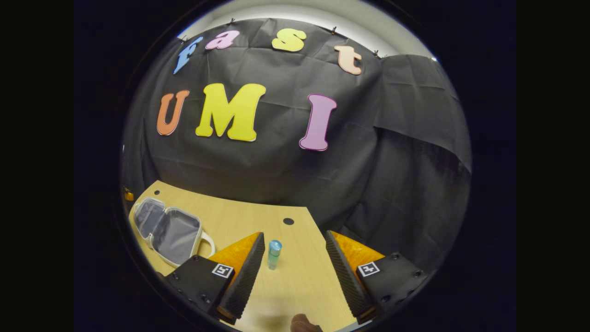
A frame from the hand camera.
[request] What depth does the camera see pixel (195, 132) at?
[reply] It's 0.611 m away.
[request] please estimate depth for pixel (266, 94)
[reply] Depth: 0.625 m.
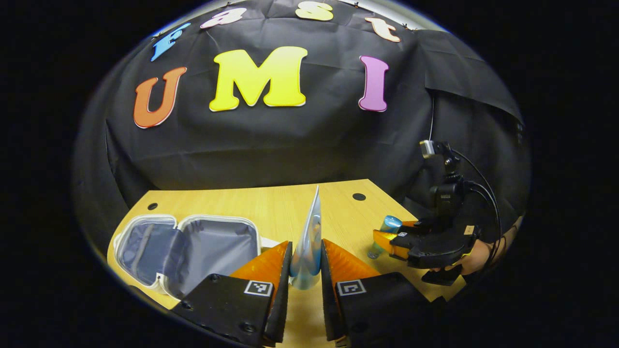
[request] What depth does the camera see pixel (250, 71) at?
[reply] It's 0.384 m away.
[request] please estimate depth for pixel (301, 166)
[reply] Depth: 0.587 m.
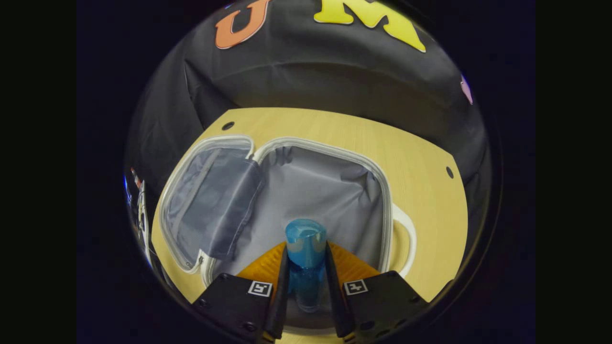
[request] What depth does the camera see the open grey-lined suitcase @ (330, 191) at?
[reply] It's 0.273 m away.
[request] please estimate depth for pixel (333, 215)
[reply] Depth: 0.253 m.
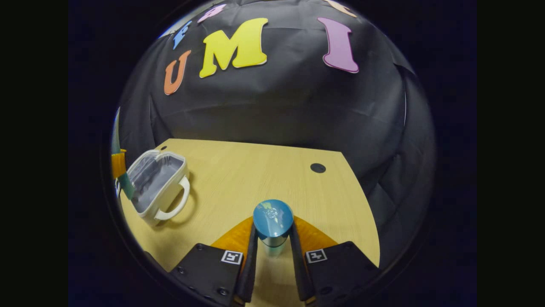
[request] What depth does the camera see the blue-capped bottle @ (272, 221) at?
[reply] It's 0.106 m away.
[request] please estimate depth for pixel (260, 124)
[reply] Depth: 0.614 m.
